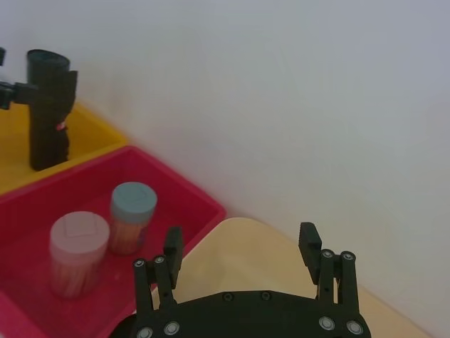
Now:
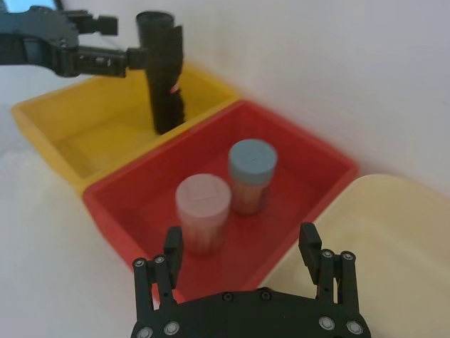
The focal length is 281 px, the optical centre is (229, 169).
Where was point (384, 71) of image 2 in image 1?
[264, 124]
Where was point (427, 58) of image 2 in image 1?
[292, 118]
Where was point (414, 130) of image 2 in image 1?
[286, 173]
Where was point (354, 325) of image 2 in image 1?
on the gripper
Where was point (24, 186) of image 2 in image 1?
out of view
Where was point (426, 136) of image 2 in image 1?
[294, 178]
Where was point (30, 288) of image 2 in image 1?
out of view
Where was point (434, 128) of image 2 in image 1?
[299, 172]
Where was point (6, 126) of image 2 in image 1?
out of view
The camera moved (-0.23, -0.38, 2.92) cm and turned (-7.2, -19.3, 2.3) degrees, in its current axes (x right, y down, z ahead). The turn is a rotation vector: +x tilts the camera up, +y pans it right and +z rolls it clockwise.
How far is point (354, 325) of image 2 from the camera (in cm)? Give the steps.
In image 1: it moves with the camera, so can't triangulate
Estimated depth: about 9.9 cm
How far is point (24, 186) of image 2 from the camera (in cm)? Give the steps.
In image 1: out of view, so can't triangulate
Estimated depth: about 35.1 cm
